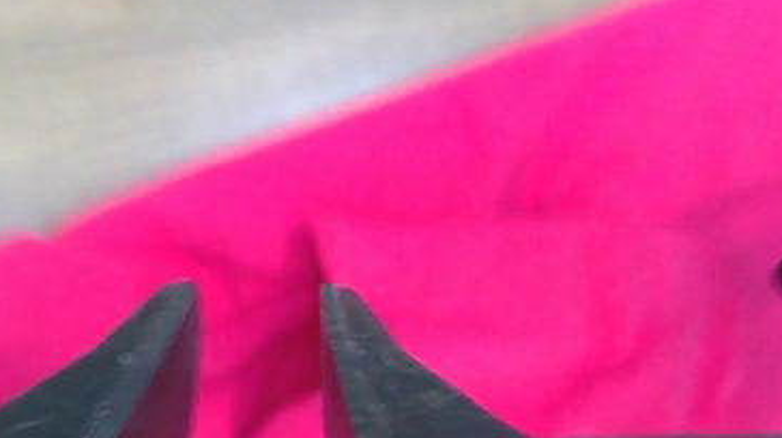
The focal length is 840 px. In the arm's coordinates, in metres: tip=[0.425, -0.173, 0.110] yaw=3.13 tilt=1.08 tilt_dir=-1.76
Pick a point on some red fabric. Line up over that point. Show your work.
Red fabric: pixel (566, 217)
Where the gripper would land: (166, 321)
Offset right in the picture ≈ 0.129 m
Offset up in the picture ≈ 0.033 m
Picture right, in the arm's axes = (cos(yaw), sin(yaw)) = (cos(3.13), sin(3.13)) = (-1.000, 0.012)
Picture up, in the arm's axes = (-sin(yaw), cos(yaw)) = (-0.012, -1.000)
Move = offset right × picture right + offset up × picture up = 0.129 × (-1.000, 0.012) + 0.033 × (-0.012, -1.000) = (-0.129, -0.031) m
New position = tip + move = (0.425, -0.173) + (-0.129, -0.031) = (0.296, -0.204) m
Distance to move = √((-0.129)² + (-0.031)²) = 0.133 m
Lined up before the move (within 0.02 m)? 0.133 ≥ 0.02, so no
